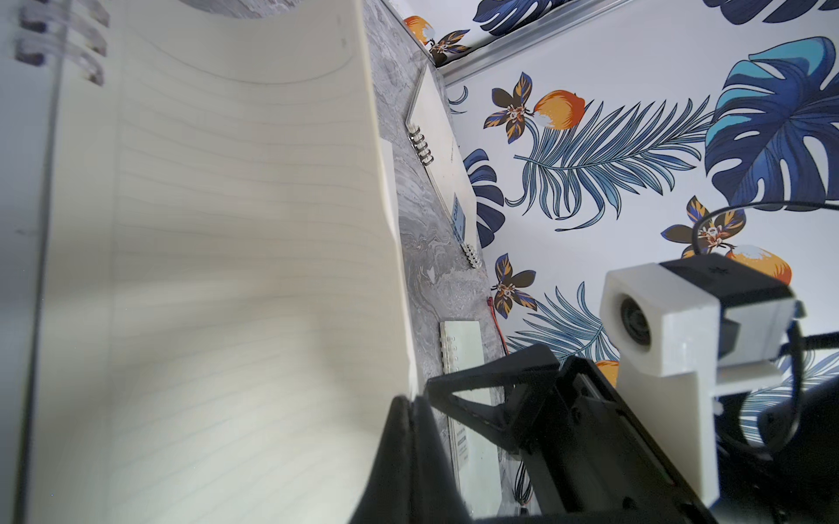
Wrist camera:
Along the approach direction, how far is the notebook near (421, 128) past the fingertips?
32 centimetres.

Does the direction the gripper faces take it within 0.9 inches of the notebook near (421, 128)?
No.

